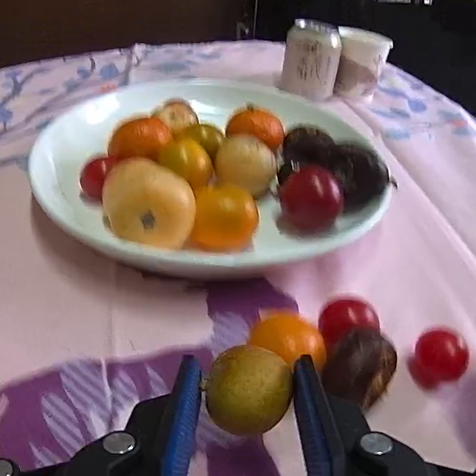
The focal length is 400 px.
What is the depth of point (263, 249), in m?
0.238
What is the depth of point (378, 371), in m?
0.156
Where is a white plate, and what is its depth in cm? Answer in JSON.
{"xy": [78, 134], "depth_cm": 28.8}
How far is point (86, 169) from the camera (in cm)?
24.0
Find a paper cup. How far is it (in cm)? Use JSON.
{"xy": [366, 52], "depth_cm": 41.3}
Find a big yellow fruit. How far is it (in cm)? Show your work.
Location: (147, 205)
Endpoints: (139, 242), (158, 165)
Apparent size = √((158 - 139)² + (242 - 165)²) = 79 px
Physical size ≈ 4.0 cm
Depth = focal length × physical size / apparent size = 400 × 4.0 / 79 = 20.3 cm
